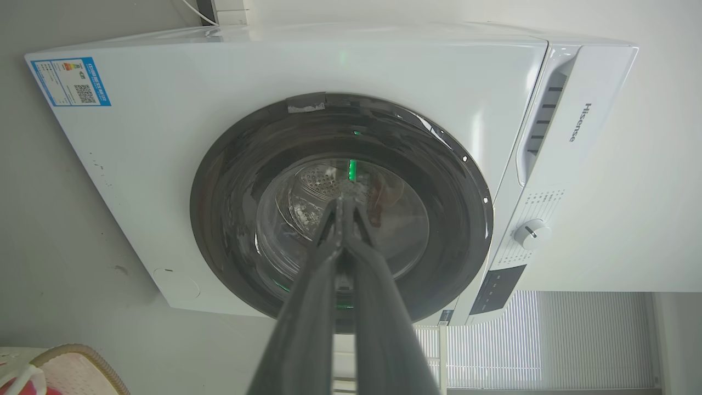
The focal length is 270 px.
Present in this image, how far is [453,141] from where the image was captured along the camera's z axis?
0.36 metres

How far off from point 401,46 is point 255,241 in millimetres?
397

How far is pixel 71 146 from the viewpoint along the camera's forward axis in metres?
0.47

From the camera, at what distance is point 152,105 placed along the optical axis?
15.56 inches

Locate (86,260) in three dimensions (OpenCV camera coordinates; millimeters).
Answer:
(-514, 144, 500)

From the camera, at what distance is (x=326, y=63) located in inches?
13.48

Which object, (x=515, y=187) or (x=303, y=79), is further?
(x=515, y=187)

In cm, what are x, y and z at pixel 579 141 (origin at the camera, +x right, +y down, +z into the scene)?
(34.5, -6.8, 39.4)

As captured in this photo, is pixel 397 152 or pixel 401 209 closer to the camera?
pixel 397 152

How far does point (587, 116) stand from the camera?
370 mm

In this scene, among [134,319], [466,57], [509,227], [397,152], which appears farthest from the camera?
[134,319]

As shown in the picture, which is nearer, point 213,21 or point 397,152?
point 397,152

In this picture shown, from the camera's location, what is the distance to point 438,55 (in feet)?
1.08

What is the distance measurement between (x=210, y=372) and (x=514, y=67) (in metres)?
1.17

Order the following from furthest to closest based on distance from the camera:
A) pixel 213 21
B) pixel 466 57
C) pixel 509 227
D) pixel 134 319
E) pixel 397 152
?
1. pixel 213 21
2. pixel 134 319
3. pixel 509 227
4. pixel 397 152
5. pixel 466 57

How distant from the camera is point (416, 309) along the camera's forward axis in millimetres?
531

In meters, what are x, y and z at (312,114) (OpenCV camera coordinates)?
(-0.048, -0.094, 0.350)

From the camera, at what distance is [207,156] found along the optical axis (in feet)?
1.28

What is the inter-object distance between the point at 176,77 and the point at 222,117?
0.260 feet

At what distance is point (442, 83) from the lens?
34.4cm

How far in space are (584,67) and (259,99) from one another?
428mm

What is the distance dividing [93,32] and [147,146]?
32.5 cm

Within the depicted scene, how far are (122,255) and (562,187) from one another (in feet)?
2.91
